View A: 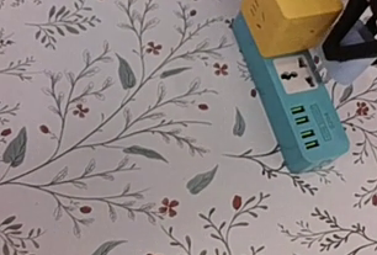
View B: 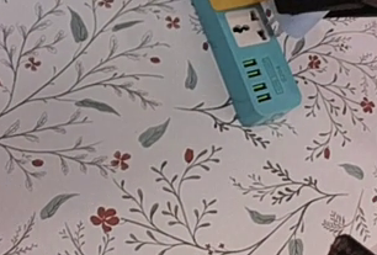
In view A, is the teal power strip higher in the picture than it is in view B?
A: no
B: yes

A

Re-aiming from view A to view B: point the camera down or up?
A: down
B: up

A

